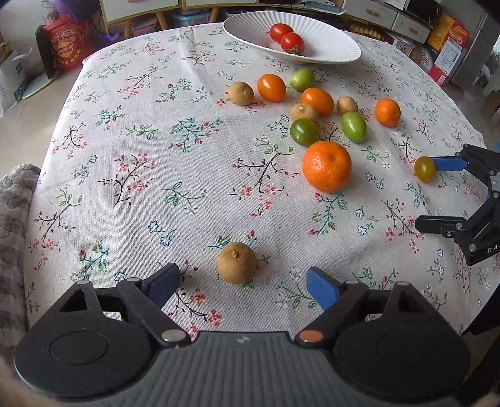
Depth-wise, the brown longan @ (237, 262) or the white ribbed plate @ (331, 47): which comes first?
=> brown longan
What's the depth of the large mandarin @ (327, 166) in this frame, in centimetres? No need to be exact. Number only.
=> 16
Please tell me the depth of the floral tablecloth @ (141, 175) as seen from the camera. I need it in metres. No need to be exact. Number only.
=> 0.18
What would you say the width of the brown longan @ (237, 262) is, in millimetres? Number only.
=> 26
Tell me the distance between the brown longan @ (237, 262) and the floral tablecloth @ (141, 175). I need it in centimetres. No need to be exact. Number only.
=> 11
